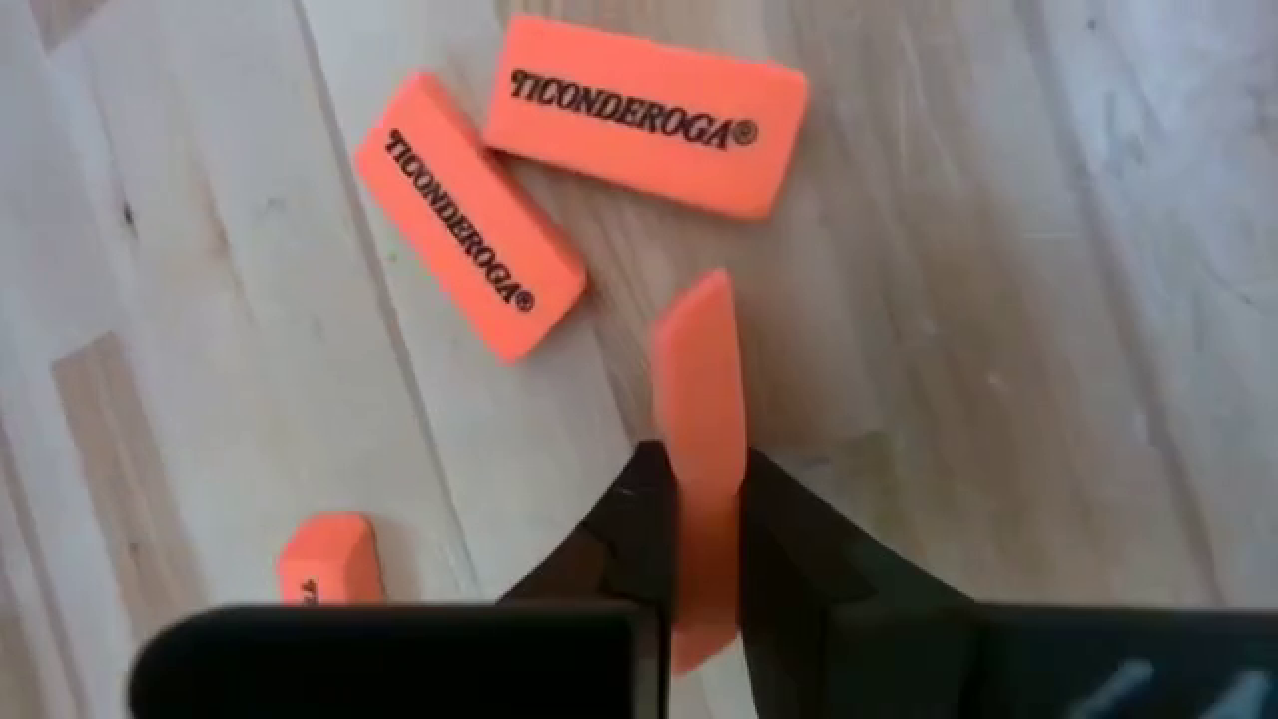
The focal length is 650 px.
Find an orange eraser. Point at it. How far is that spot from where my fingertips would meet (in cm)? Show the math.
Where the fingertips would meet: pixel (701, 470), depth ~ 10.9 cm
Orange eraser: pixel (494, 250), depth ~ 11.5 cm
Forward = object depth - fingertip depth = 11.5 - 10.9 = 0.6 cm
Right of the fingertips ~ -3.6 cm
Down from the fingertips ~ -3.8 cm
Straight-line distance = sqrt(forward**2 + right**2 + down**2) = sqrt(0.6**2 + (-3.6)**2 + (-3.8)**2) = 5.3 cm
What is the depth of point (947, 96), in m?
0.094
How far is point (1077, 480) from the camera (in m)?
0.094
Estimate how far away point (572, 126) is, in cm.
10.6
